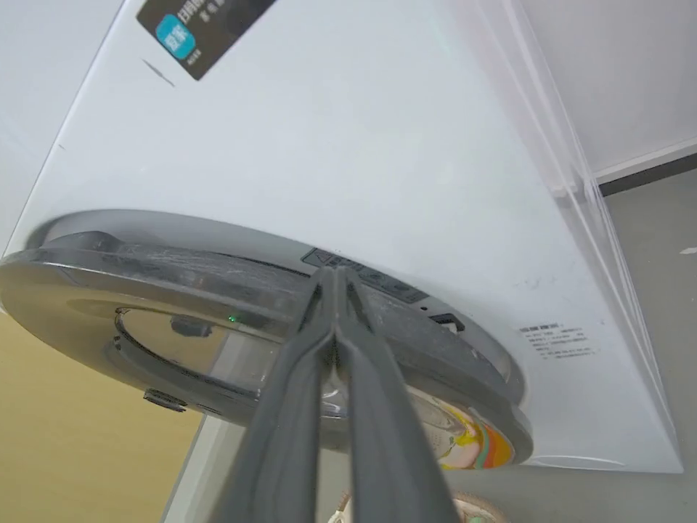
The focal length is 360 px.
Q1. Which of these is closer to the viewer: the point at column 61, row 480 or the point at column 407, row 213? Return JSON.
A1. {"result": "point at column 407, row 213"}

Q2. How far is the point at column 61, row 480 to the point at column 601, row 480, in m? Return JSON.
A2. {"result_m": 1.272}

Q3. Guess how far the point at column 695, row 171 is from the lens. Report lengths in m. Return JSON.
A3. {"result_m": 0.664}

